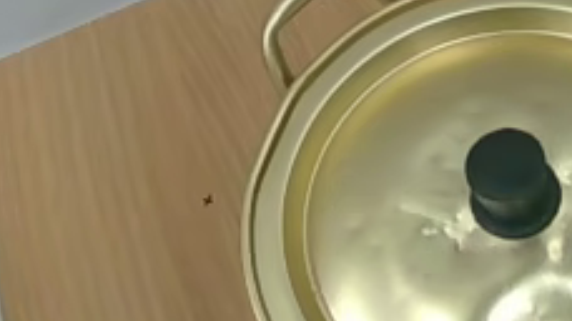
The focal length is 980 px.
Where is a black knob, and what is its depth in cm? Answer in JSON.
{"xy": [513, 179], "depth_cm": 27.4}
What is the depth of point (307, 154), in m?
0.324
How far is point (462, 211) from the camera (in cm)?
29.8
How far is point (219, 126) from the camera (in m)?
0.425
